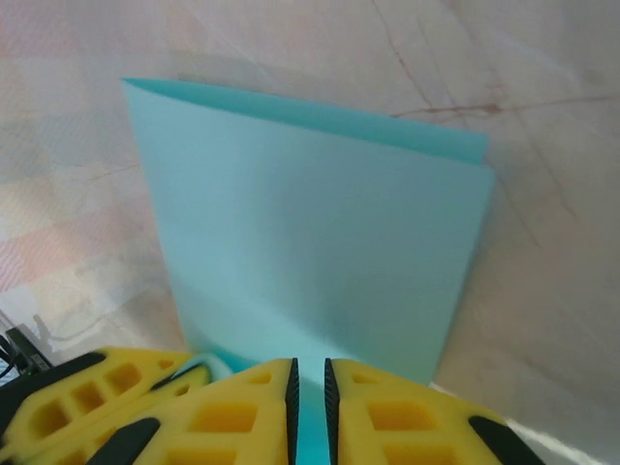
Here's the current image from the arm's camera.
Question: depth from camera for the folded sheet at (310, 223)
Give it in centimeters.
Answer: About 8.8 centimeters

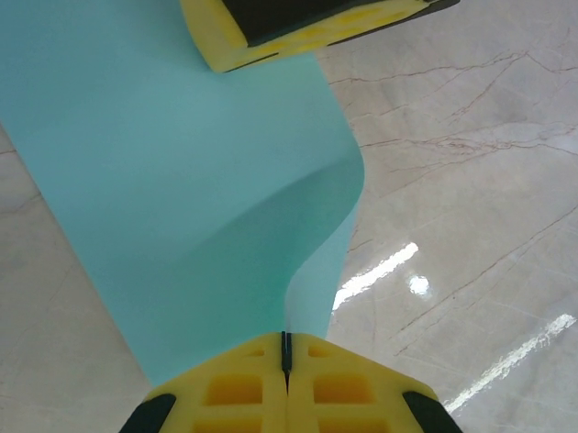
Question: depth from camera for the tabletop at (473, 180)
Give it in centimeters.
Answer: About 14.2 centimeters

